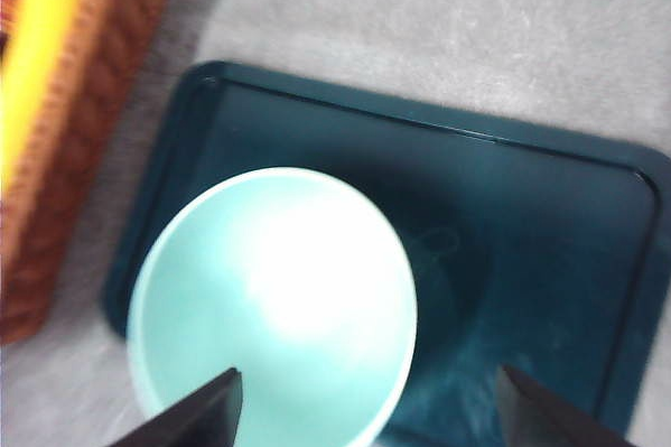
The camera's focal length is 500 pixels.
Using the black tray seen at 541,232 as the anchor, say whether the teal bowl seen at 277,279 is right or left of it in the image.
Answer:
Left.
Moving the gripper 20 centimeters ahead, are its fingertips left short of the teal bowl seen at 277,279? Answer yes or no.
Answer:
No.
